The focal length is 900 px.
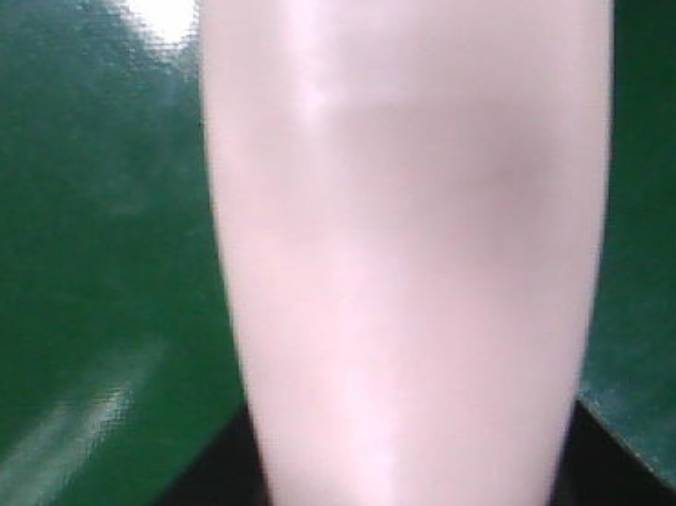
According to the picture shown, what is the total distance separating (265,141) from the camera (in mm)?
78

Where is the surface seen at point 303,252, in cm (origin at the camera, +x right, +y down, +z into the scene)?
(-0.3, 0.0, 7.9)

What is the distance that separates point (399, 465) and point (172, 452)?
0.373 ft

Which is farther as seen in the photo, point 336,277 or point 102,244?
point 102,244

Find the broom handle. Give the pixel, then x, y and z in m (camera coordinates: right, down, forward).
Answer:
(398, 197), at (0.005, -0.005, 0.075)

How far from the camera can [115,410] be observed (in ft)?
0.604

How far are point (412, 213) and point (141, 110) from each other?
0.330ft

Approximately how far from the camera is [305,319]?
0.265 ft

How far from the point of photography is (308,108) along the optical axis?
0.074 m

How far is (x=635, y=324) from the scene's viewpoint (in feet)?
0.563

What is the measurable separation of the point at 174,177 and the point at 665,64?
3.62 inches

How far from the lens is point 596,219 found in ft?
0.289

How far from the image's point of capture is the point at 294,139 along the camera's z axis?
76mm

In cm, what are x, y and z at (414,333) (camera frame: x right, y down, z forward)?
(0.7, 0.7, 7.8)

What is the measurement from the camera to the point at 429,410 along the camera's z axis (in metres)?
0.080

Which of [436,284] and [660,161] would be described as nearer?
[436,284]

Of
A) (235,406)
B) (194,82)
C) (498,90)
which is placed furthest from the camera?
(235,406)

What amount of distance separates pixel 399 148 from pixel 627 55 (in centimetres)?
9.8
